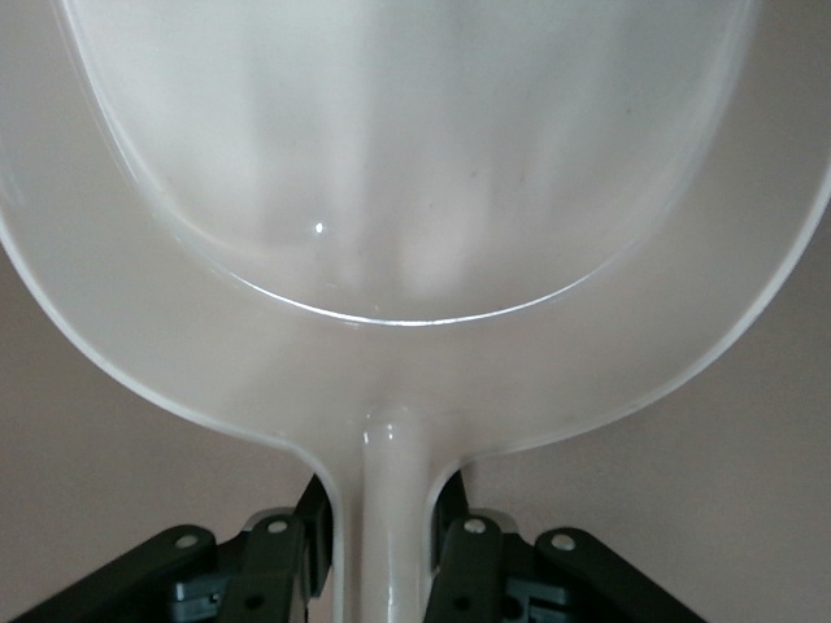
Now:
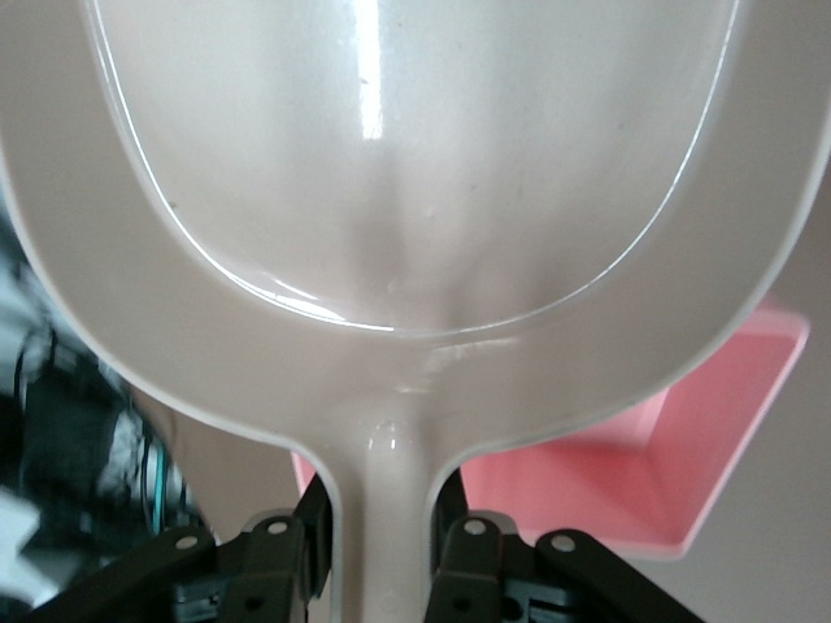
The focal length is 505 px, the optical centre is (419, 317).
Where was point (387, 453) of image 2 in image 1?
moved
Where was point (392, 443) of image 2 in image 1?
moved
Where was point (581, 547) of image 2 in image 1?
on the gripper
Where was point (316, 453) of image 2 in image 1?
moved
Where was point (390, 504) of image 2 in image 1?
moved
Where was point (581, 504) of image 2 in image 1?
out of view
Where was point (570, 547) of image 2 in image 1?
on the gripper
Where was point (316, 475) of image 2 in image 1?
on the gripper
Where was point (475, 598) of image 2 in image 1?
on the gripper
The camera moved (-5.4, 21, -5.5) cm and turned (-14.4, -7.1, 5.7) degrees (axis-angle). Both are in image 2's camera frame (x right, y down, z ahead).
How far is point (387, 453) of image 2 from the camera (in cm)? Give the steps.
Same point in image 1: it moved, so can't triangulate
Estimated depth ≈ 13.5 cm
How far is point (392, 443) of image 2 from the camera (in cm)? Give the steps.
Same point in image 1: it moved, so can't triangulate
Estimated depth ≈ 13.7 cm
